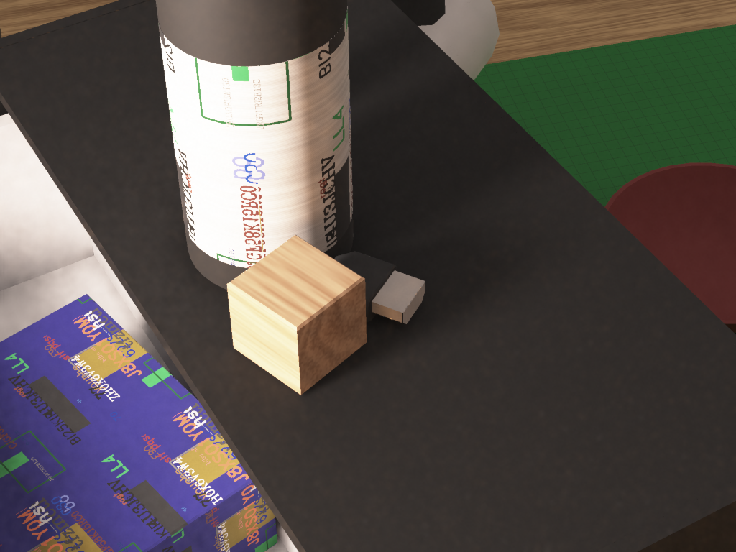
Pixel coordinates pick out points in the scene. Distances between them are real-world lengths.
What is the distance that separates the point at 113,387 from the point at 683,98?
0.603 m

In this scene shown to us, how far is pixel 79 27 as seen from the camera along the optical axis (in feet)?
2.450

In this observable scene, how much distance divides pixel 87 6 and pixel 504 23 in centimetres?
74.4

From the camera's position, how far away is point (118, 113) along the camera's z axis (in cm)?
70.0

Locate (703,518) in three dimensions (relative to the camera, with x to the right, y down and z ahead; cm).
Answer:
(11.4, 8.3, 53.6)

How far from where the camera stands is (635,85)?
3.820ft

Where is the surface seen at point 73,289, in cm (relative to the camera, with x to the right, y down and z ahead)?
(-15.2, 0.7, 81.0)

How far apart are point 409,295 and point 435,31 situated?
1.386 ft

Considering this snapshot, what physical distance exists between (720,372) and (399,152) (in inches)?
6.88

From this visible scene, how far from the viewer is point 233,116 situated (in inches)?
21.79

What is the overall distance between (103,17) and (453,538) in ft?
1.128

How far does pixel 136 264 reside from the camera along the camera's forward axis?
24.80 inches

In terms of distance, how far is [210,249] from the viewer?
1.994ft

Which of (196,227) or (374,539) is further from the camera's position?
(196,227)

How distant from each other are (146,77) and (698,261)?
44.7 centimetres

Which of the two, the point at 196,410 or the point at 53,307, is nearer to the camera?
the point at 196,410

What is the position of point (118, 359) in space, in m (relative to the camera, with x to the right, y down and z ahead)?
(-0.112, 0.037, 0.702)

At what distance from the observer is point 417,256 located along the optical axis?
2.069ft

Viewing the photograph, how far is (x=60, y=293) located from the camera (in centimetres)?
80.8

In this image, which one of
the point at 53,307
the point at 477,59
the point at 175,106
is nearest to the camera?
the point at 175,106

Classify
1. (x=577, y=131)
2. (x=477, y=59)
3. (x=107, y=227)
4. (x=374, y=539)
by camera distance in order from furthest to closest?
(x=577, y=131) → (x=477, y=59) → (x=107, y=227) → (x=374, y=539)

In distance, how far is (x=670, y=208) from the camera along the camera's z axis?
103.9 cm

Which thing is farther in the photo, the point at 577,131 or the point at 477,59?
the point at 577,131
